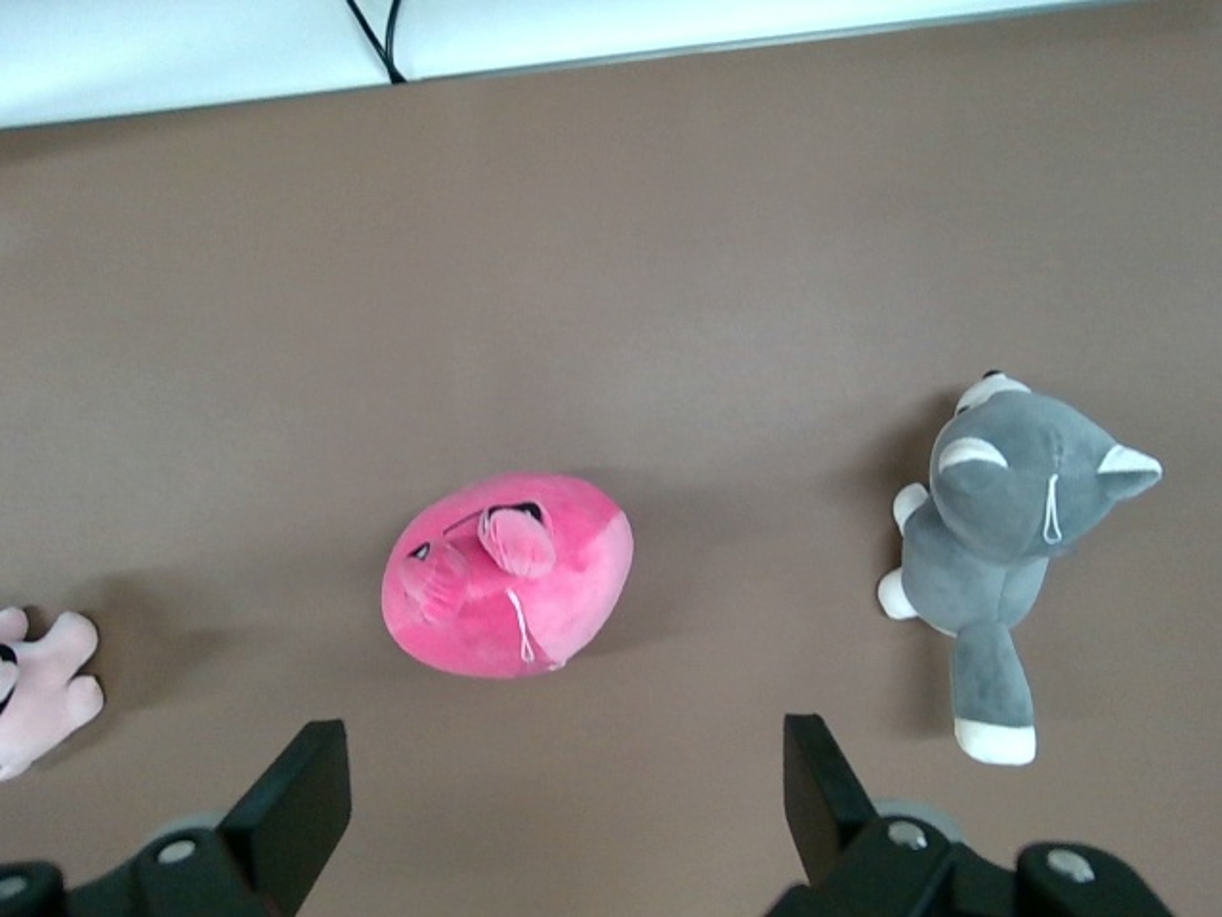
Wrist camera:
Do you know how wide the pink toy at pixel (506, 574) is?
1: 306 mm 2: 560 mm 3: 1022 mm 4: 168 mm
=> 4: 168 mm
